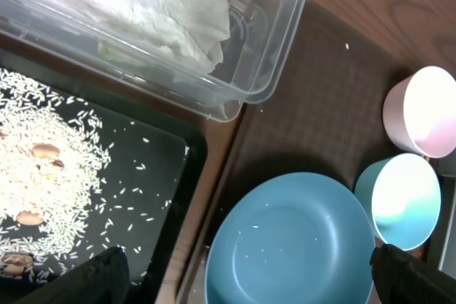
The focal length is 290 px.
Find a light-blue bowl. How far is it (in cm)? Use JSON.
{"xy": [397, 190], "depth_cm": 39.3}
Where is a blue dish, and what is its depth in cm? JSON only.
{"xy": [288, 267], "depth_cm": 33.5}
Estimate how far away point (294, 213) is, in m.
0.338
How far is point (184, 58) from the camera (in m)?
0.260
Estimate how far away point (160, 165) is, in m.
0.289
